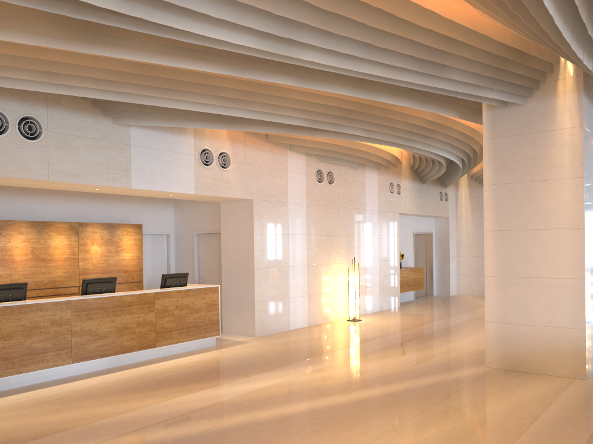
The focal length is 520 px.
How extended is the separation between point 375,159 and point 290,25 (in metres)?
8.15

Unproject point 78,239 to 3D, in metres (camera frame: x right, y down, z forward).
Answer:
(-3.92, 0.33, 9.53)

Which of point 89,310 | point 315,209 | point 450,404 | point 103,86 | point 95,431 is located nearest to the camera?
point 95,431

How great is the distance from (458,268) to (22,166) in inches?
555

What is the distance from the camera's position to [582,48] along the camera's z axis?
519cm

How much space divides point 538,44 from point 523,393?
392 cm

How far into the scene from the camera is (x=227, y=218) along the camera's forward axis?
10.3 m

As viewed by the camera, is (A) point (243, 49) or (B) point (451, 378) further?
(B) point (451, 378)

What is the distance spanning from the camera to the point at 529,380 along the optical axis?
628 centimetres

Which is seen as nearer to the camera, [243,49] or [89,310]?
[243,49]

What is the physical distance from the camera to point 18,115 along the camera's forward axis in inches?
264

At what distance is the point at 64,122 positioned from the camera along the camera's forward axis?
715cm

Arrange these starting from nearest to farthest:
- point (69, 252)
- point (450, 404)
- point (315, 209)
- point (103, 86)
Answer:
1. point (450, 404)
2. point (103, 86)
3. point (69, 252)
4. point (315, 209)

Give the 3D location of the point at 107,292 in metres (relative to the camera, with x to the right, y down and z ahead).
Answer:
(-2.83, 1.07, 7.89)

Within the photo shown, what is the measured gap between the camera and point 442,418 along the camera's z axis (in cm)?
493

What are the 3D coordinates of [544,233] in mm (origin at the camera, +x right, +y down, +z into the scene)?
(3178, 146, 6597)

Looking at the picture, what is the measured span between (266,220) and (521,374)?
5387 mm

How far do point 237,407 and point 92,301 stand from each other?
9.83 ft

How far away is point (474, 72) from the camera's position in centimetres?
619

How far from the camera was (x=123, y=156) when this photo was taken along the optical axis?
7804 mm

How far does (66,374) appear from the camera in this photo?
23.0ft

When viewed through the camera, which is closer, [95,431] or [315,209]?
[95,431]

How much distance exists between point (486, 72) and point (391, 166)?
7.99 metres
